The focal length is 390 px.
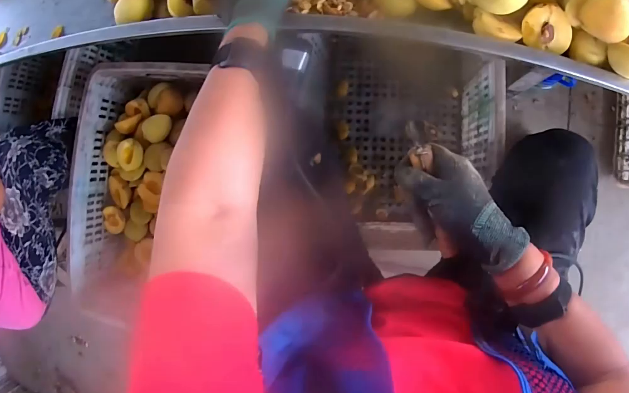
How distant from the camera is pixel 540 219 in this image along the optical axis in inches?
16.87

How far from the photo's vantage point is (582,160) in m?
0.392

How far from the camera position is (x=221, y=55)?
1.193ft

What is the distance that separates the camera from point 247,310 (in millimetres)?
243

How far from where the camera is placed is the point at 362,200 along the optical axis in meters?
0.886

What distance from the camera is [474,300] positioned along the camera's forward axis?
39.1cm

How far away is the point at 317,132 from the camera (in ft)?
2.798

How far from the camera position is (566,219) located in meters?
0.398
